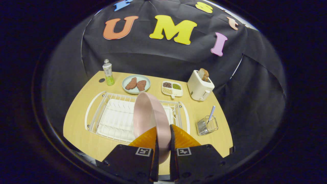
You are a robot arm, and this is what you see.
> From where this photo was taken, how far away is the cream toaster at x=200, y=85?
Roughly 51.0 centimeters.
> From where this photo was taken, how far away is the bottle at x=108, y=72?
Roughly 42.5 centimeters.
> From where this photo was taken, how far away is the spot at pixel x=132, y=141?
Roughly 27.7 centimeters.
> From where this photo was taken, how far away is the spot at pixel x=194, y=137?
Roughly 36.3 centimeters.
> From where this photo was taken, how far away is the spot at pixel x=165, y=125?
Roughly 10.9 centimeters.
